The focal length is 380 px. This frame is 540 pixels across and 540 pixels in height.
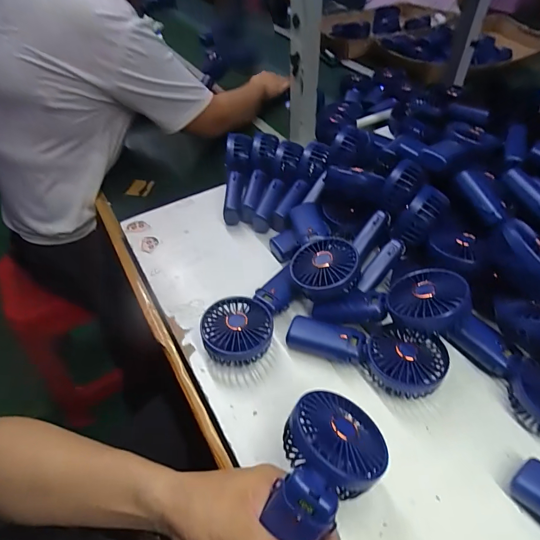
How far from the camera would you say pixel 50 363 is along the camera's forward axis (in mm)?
1132

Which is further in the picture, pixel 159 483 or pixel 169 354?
pixel 169 354

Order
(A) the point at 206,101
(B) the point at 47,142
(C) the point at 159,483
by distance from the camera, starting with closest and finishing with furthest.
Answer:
(C) the point at 159,483
(B) the point at 47,142
(A) the point at 206,101

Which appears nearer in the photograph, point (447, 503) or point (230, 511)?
point (230, 511)

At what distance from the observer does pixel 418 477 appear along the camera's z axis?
0.38 metres

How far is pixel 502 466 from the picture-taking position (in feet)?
1.27

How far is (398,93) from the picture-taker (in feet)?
3.43

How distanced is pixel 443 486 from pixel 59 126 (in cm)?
79.7

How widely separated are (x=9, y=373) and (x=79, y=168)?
749 mm

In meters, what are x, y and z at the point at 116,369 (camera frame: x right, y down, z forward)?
(-0.457, 0.297, 1.127)

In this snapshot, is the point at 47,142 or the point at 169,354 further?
the point at 47,142

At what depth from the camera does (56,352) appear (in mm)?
1125

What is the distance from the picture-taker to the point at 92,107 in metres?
0.70

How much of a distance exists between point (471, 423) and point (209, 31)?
5.729 ft

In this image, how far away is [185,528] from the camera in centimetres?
28.0

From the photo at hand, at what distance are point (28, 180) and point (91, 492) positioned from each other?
604mm

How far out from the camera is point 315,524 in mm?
268

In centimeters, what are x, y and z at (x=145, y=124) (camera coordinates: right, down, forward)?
(-28.5, -33.4, 87.1)

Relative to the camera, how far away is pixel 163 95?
73.3cm

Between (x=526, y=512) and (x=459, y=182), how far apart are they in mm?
383

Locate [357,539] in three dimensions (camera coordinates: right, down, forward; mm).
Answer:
(81, 248, 348)

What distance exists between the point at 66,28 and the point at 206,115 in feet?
0.95

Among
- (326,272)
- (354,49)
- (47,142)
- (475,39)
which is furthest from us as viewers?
(354,49)
